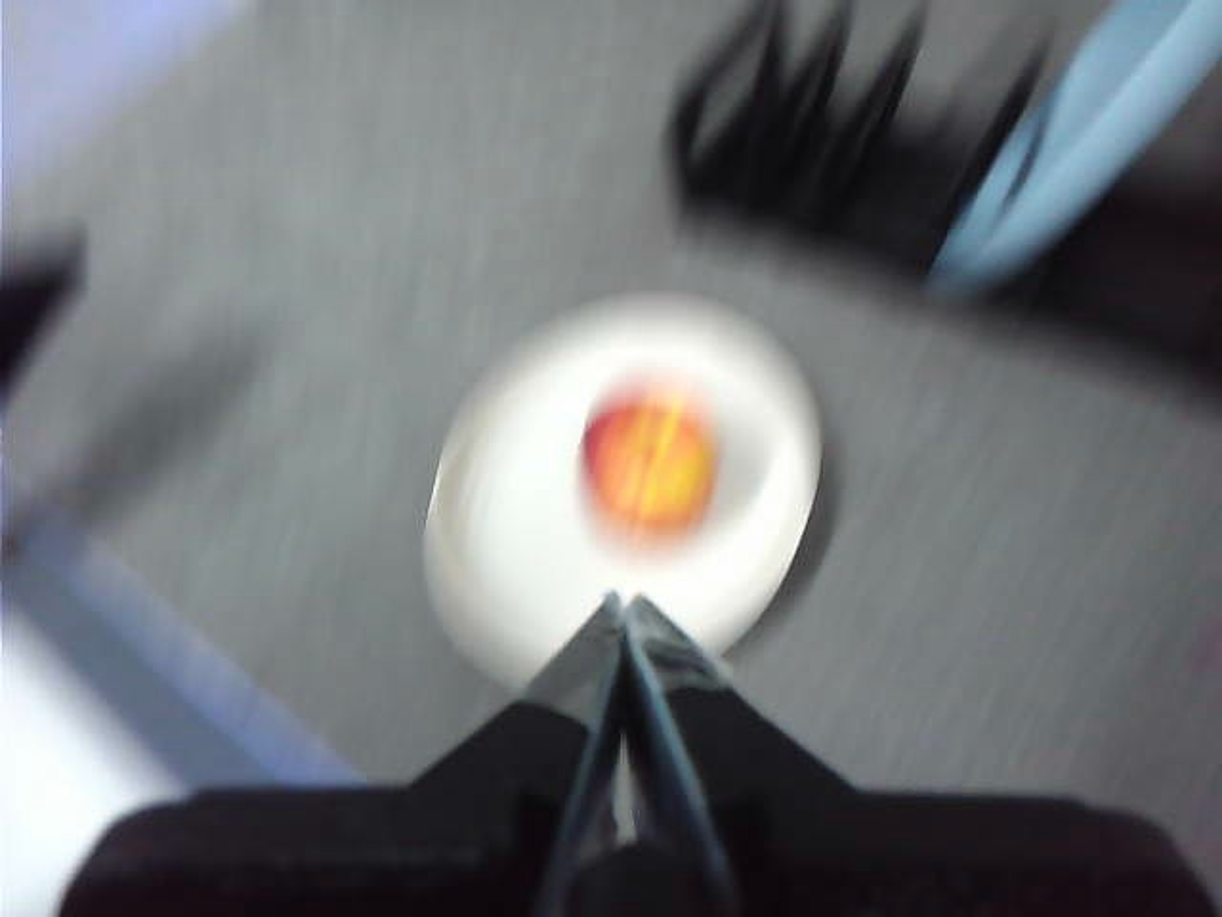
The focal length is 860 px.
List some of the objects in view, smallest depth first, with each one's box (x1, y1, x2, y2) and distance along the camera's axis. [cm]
1. light blue utensil: [930, 0, 1222, 294]; 32.9 cm
2. red and yellow apple: [582, 388, 716, 535]; 40.2 cm
3. white plate: [424, 292, 821, 688]; 46.1 cm

